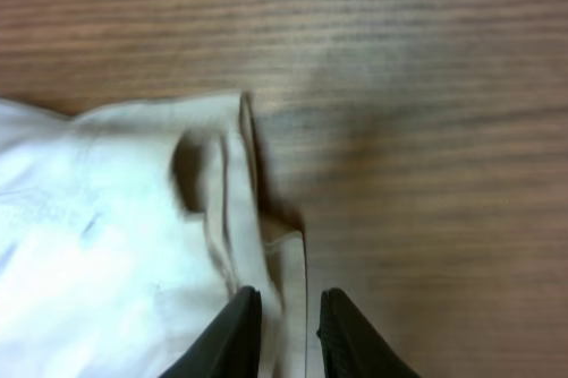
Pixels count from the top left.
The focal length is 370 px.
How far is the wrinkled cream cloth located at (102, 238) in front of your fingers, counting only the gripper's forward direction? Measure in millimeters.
Around 61 mm.
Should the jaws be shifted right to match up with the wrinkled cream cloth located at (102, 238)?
No.
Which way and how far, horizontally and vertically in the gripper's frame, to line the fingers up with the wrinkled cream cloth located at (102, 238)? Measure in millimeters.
82 mm to the left, 21 mm down.
